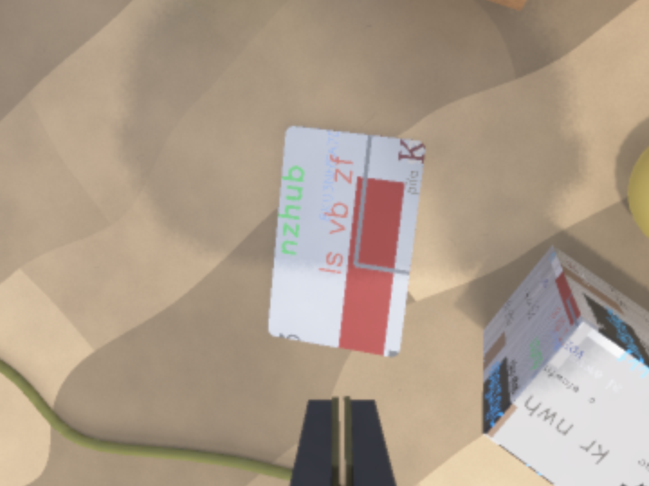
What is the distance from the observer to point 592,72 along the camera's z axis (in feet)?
0.822

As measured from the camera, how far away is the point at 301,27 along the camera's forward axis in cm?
26.8

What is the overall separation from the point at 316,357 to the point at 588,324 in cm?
13.4

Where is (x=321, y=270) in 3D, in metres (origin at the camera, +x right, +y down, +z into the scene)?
(-0.001, 0.011, 0.286)

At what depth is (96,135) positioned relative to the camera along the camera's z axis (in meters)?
0.296

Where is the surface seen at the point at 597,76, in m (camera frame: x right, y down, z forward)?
(0.095, -0.058, 0.250)

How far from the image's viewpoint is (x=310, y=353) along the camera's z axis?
29.6 cm

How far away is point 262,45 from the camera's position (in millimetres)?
273

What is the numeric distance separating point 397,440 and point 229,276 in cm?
9.5

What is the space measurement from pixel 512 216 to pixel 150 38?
6.16 inches

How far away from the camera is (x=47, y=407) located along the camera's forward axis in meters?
0.326

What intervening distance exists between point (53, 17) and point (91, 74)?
2.8 cm

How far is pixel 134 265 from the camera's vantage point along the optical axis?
0.305 m

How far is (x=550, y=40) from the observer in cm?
25.1

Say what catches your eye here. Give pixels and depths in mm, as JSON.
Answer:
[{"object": "card", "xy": [345, 238], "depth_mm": 281}, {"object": "box", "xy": [621, 413], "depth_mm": 187}]
